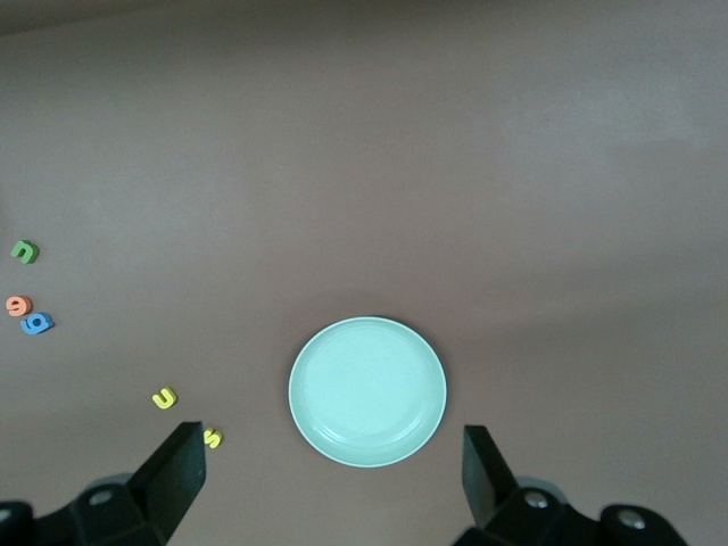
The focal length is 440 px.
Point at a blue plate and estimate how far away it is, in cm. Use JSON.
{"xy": [367, 389], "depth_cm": 57.2}
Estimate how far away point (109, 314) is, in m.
0.56
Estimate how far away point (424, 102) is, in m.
0.53
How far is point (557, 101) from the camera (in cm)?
52.8
